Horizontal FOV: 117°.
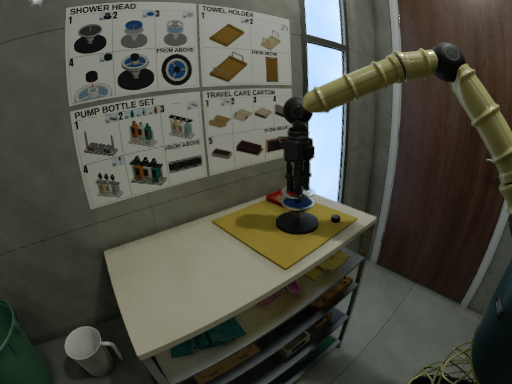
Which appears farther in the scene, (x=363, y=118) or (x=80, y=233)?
(x=363, y=118)

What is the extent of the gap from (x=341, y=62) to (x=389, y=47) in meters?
0.442

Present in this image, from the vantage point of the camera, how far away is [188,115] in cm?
77.4

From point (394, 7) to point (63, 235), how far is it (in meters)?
2.032

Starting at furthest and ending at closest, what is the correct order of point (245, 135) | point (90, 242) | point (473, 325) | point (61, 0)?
point (473, 325)
point (245, 135)
point (90, 242)
point (61, 0)

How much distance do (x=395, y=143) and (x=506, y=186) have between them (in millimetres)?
1112

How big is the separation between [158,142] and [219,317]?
0.544m

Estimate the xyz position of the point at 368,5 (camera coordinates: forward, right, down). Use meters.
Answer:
(1.201, 0.734, -1.217)

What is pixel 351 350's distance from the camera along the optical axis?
3.716 ft

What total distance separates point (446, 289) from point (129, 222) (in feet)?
6.430

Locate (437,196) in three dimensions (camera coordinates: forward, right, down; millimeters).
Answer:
(1306, 1156, 29)

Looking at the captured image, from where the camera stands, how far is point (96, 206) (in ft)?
2.171

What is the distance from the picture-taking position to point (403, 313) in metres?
1.306

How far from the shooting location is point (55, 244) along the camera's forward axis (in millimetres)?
595

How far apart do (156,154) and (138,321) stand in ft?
1.634

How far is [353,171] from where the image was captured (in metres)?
1.514

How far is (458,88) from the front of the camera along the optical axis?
478mm

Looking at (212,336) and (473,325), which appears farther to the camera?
(473,325)

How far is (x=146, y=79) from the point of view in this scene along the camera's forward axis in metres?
0.652

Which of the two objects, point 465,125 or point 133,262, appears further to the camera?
point 465,125

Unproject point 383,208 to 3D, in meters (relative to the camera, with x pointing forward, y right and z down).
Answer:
(1.652, 0.923, 0.119)

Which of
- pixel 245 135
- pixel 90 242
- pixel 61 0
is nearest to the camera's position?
pixel 61 0

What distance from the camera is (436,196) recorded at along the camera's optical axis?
4.306 feet
